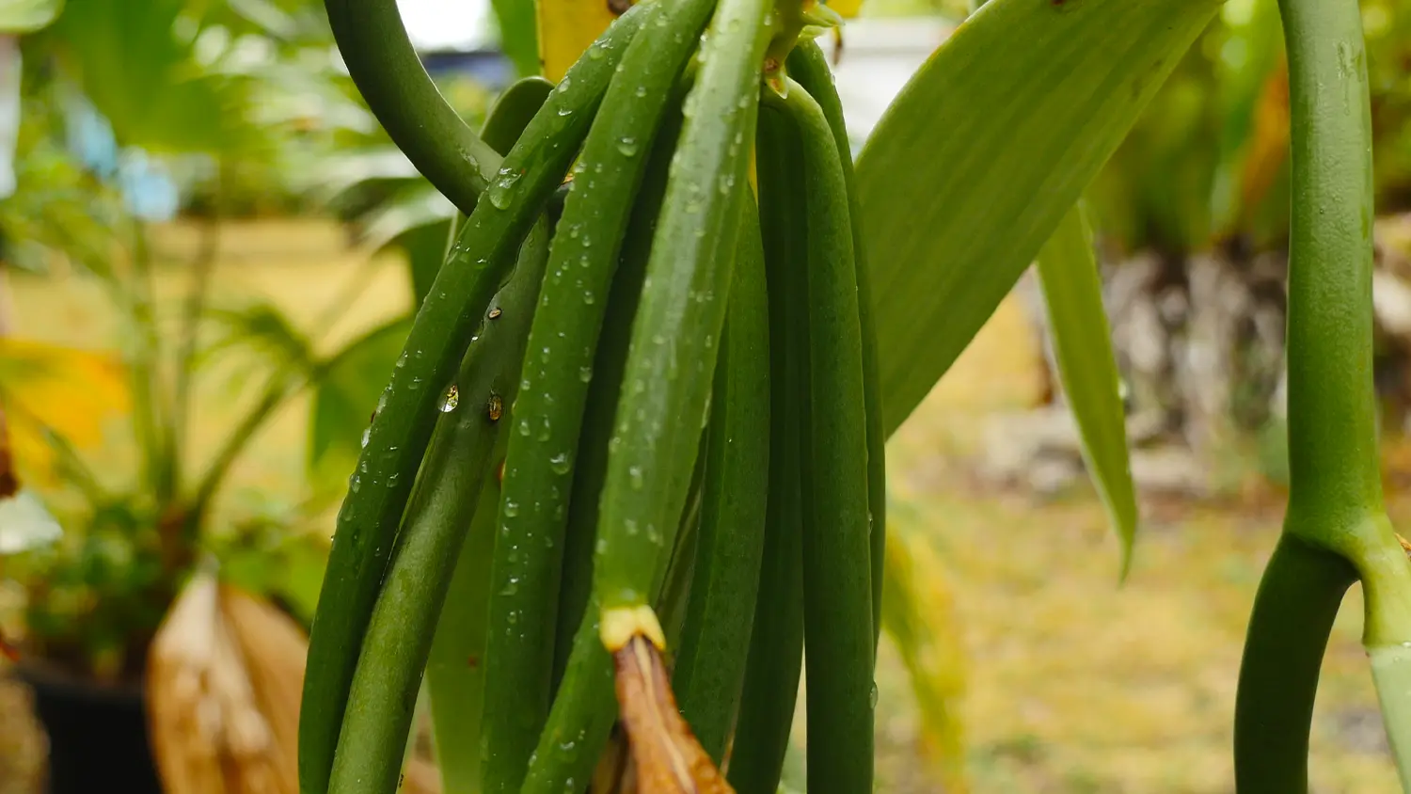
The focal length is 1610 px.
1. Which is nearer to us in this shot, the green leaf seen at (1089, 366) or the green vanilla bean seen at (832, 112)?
green vanilla bean
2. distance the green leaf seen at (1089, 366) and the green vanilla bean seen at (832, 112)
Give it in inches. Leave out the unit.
4
